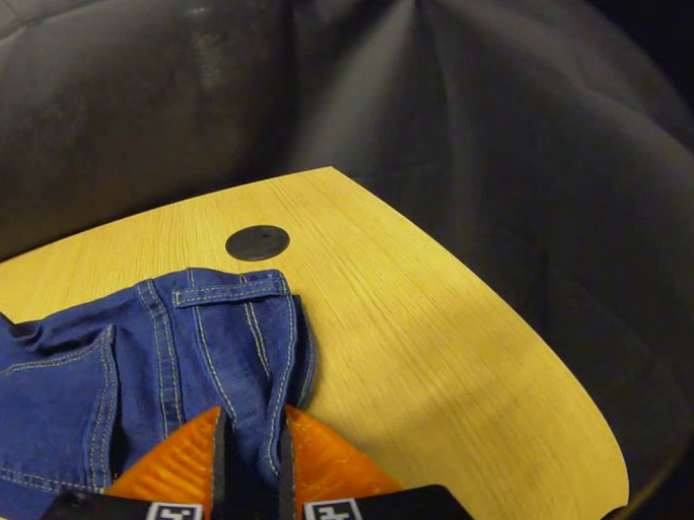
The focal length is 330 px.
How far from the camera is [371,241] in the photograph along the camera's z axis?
266 millimetres

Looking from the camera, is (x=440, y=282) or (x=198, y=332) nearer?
(x=198, y=332)

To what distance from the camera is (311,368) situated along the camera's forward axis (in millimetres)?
152

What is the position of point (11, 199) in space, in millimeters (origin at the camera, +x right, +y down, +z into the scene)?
(-372, -95, 217)

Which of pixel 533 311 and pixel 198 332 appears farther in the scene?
pixel 533 311

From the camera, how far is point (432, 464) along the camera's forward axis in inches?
4.54

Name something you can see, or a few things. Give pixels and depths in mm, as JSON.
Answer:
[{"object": "pocket", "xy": [39, 416], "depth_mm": 91}, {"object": "table", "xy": [434, 356], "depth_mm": 168}]

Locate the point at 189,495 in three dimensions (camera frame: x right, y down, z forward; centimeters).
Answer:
(-3.7, 7.4, 5.9)

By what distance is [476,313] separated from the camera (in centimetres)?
19.6

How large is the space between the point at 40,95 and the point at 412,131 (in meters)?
0.487

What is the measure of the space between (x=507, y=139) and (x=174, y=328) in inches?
19.64

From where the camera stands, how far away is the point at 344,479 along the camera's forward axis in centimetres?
7.7

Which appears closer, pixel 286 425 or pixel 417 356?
pixel 286 425

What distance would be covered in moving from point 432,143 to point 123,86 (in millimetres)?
428

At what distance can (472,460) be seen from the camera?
116 mm

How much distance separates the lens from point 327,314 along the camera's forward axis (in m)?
0.195

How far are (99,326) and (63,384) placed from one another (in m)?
0.047

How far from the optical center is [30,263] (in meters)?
0.240
